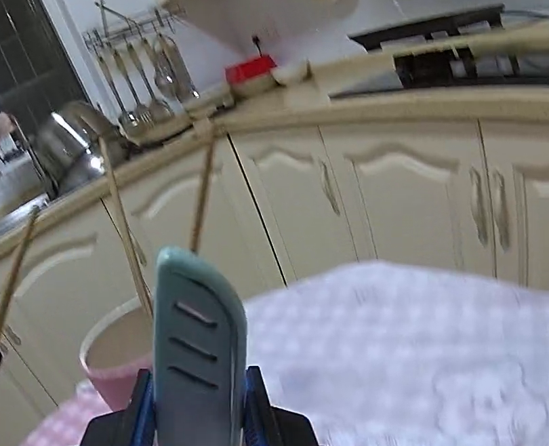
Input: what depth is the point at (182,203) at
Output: 1211 millimeters
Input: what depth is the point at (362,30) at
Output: 1349 millimeters
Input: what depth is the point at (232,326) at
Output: 102 millimeters
